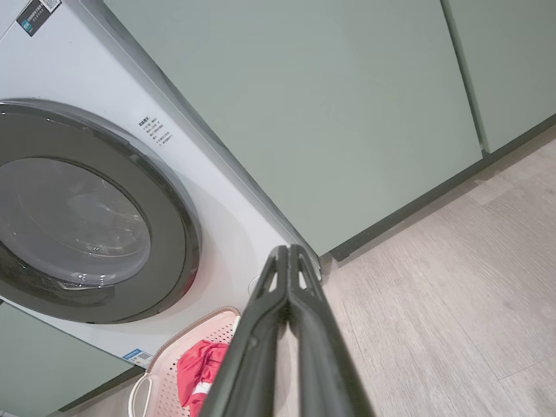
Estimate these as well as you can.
I'd like the distance from the camera to point (373, 387). Give it in centimeters. Leave out the unit. -> 48.4
Please tell me the depth of point (185, 387) as seen from the camera. Give it in centimeters. Leave out the unit. -> 55.3
From point (390, 54), how far is the door at (60, 214) in centimeters? Leave out the unit. -> 70.0
